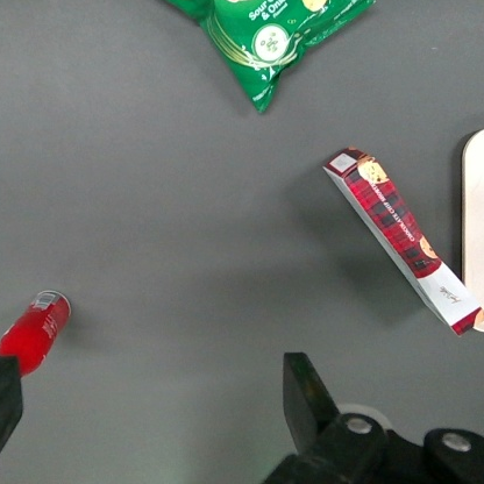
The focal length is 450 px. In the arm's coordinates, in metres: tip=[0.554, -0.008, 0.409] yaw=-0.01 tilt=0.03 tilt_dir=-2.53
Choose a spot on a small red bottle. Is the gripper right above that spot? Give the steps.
Small red bottle: at (29, 339)
Spot straight below the gripper: (177, 193)
Offset right in the picture ~ -0.155 m
Offset up in the picture ~ -0.136 m
Picture right, in the arm's axes = (cos(yaw), sin(yaw)) = (cos(-0.01), sin(-0.01)) = (1.000, -0.010)
Picture up, in the arm's axes = (-sin(yaw), cos(yaw)) = (0.010, 1.000)
Move = offset right * picture right + offset up * picture up = -0.155 * (1.000, -0.010) + (-0.136) * (0.010, 1.000) = (-0.156, -0.134) m
New position = tip + move = (0.554, -0.008) + (-0.156, -0.134) = (0.398, -0.142) m
Length of the move = sqrt((-0.156)**2 + (-0.134)**2) = 0.206 m
Lined up (within 0.02 m)? 0.206 >= 0.02, so no
